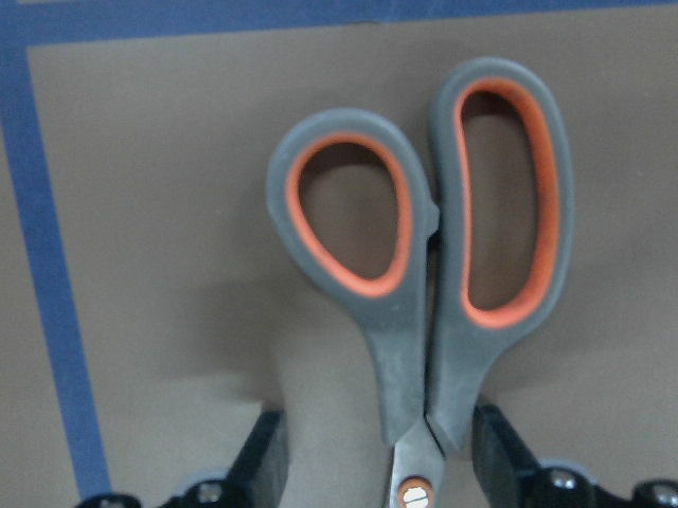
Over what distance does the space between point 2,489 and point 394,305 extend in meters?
0.13

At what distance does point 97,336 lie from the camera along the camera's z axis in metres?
0.14

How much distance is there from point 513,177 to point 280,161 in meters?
0.06

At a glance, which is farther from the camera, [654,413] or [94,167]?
[654,413]

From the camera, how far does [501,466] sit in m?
0.12

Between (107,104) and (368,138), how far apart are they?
0.221ft

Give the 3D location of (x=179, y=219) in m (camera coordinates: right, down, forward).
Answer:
(-0.043, -0.010, 0.133)

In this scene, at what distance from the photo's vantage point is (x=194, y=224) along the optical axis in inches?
5.24

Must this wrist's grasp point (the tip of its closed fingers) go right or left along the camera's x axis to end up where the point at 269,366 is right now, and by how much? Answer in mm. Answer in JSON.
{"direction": "left", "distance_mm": 33}

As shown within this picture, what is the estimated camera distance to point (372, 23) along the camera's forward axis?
125 mm

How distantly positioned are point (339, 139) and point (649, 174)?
87 mm

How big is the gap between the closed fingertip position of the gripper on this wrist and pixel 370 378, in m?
0.03

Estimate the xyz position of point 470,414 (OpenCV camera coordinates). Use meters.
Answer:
(0.037, 0.045, 0.138)

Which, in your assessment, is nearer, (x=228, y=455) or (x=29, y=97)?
(x=29, y=97)

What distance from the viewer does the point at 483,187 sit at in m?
0.13

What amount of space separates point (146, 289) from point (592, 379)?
132 mm

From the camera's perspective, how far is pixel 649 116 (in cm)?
13.3

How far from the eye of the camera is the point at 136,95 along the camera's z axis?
0.414ft

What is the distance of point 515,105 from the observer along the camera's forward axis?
129 mm

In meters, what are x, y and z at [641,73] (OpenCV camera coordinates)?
(0.080, -0.049, 0.131)

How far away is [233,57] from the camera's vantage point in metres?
0.12

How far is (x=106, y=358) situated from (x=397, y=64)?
11.4 cm

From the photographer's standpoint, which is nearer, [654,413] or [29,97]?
[29,97]

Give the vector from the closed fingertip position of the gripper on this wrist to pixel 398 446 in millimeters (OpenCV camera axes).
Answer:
(4, -3, -20)
